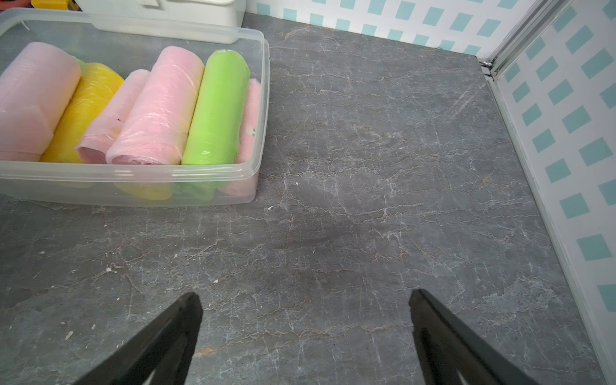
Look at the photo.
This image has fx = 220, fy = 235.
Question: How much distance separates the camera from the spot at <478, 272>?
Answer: 26.5 cm

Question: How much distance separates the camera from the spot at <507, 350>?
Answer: 23.1 cm

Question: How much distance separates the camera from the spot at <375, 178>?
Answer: 30.9 cm

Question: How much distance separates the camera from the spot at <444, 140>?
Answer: 35.7 cm

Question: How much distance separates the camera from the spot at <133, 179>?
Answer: 18.2 cm

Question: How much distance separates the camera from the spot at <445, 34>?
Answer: 48.6 cm

